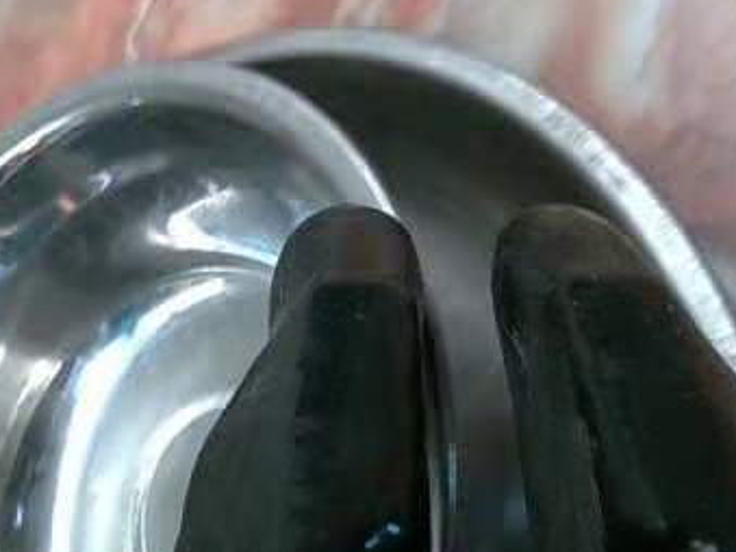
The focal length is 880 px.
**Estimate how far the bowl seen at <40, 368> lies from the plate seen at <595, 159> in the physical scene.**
12.3 centimeters

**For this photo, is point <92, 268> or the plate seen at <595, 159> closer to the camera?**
the plate seen at <595, 159>

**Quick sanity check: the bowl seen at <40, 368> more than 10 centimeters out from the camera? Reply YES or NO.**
YES

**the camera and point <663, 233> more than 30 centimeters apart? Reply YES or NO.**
NO

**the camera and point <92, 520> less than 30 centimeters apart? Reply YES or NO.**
YES

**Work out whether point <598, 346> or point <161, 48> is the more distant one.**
point <161, 48>

